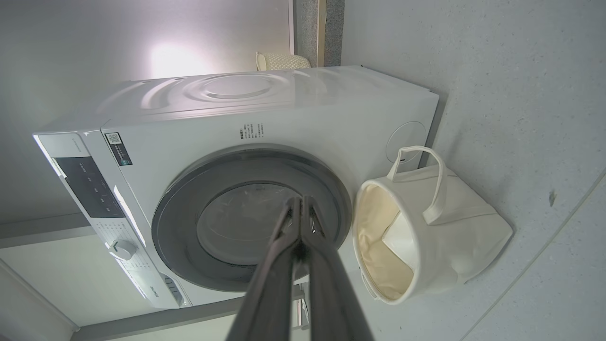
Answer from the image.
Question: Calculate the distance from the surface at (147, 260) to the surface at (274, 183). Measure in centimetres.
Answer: 39.6 centimetres

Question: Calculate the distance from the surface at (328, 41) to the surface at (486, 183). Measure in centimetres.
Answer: 83.4 centimetres

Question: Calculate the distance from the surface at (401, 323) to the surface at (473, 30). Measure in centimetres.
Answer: 100.6 centimetres

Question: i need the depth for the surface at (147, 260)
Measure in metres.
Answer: 0.587 metres

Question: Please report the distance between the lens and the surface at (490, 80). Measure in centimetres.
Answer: 44.8 centimetres

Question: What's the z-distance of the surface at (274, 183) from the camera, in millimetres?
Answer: 519 millimetres

